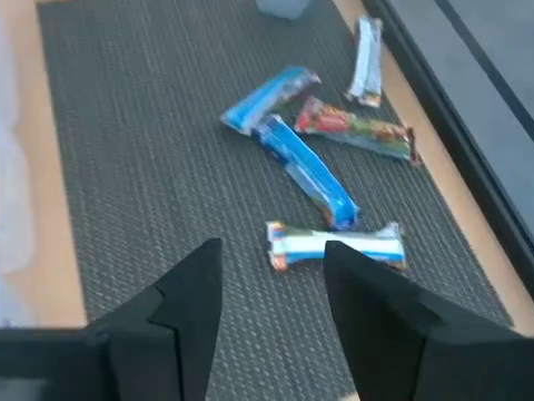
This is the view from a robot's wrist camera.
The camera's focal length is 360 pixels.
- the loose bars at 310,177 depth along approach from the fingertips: 23.1 centimeters.
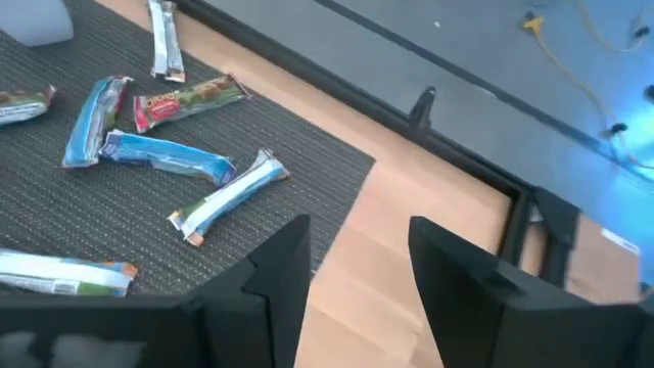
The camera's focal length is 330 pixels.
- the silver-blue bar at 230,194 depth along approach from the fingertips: 22.2 centimeters.
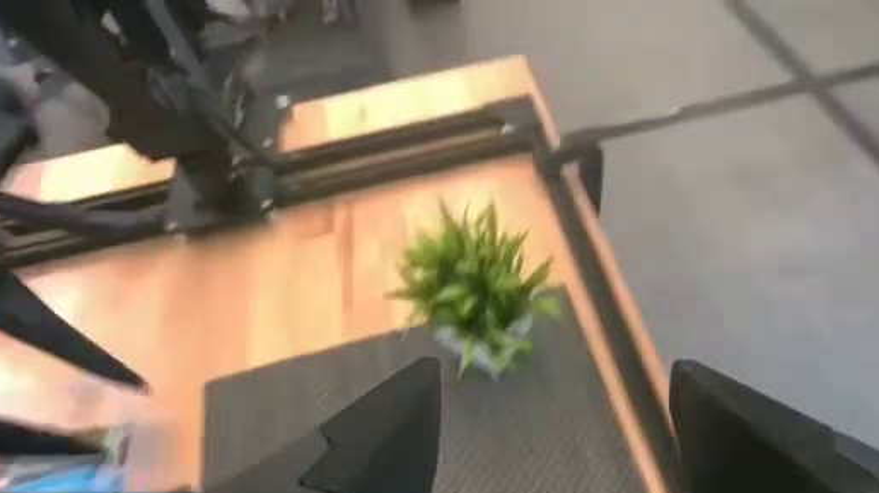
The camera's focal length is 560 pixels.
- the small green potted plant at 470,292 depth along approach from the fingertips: 30.1 centimeters.
